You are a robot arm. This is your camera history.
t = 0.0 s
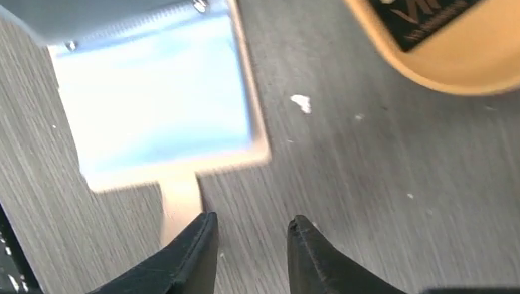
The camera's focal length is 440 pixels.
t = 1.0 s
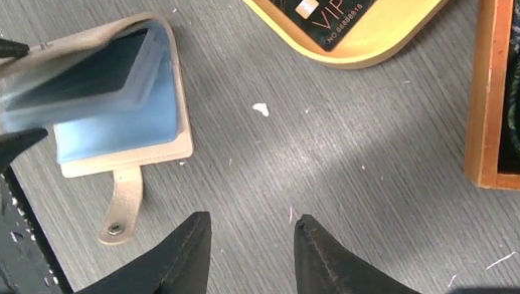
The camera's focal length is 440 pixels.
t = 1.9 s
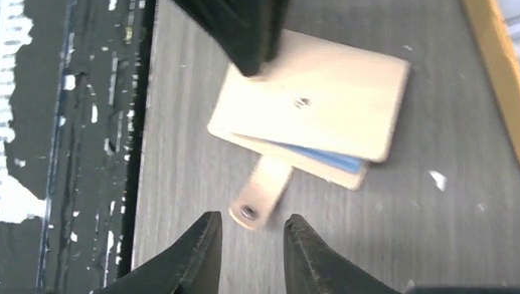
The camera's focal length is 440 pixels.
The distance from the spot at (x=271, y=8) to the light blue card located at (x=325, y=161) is 90 mm.
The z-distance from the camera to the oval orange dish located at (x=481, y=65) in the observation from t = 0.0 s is 180 mm.
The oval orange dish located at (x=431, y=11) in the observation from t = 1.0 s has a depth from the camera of 190 mm.
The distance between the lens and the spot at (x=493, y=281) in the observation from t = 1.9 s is 234 mm.
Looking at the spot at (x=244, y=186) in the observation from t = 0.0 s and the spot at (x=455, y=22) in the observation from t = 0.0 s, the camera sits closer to the spot at (x=455, y=22) in the observation from t = 0.0 s.
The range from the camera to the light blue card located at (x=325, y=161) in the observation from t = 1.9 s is 253 mm.
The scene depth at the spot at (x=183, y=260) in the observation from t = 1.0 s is 98 mm.
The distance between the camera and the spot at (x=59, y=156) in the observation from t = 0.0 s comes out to 241 mm.
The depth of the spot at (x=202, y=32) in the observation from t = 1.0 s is 267 mm.
